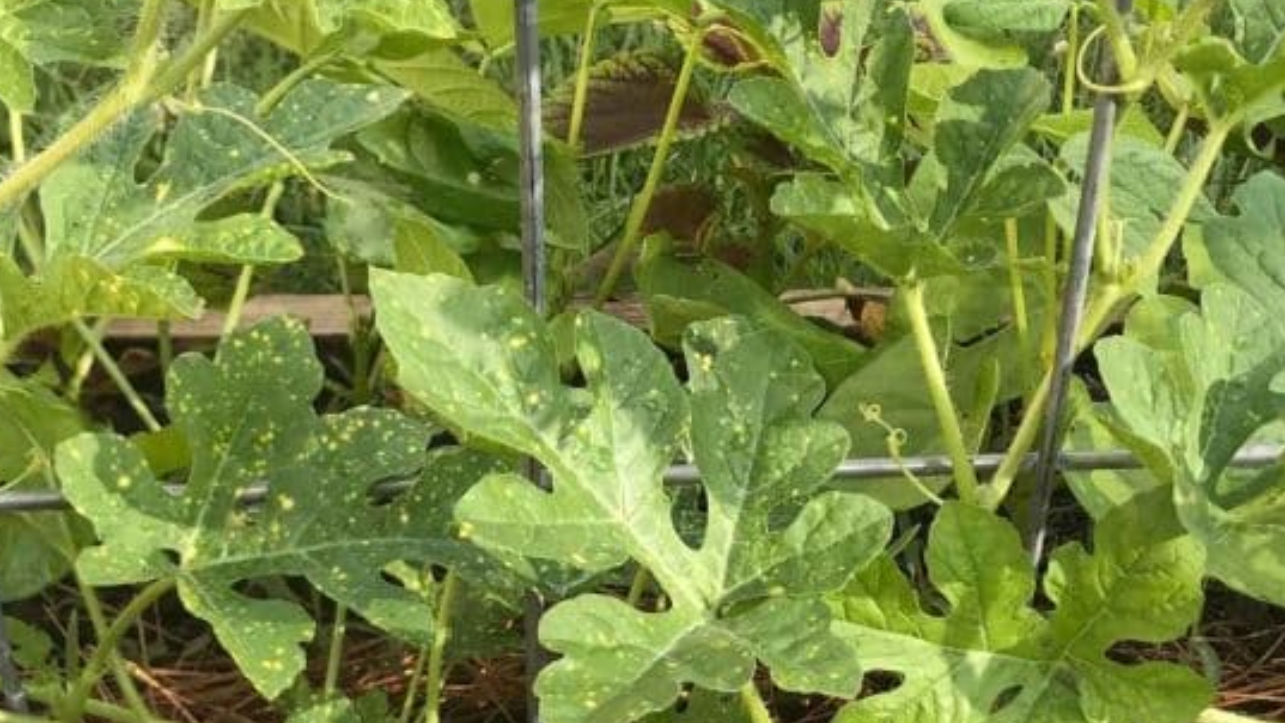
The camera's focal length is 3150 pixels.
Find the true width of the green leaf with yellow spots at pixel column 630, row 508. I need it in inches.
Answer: Approximately 5 in.
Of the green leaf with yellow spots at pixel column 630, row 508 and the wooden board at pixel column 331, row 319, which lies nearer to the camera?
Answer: The green leaf with yellow spots, it seems.
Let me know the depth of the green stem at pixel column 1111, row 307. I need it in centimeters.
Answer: It's about 93 cm away.
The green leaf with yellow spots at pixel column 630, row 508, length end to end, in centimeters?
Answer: Around 18 cm long.
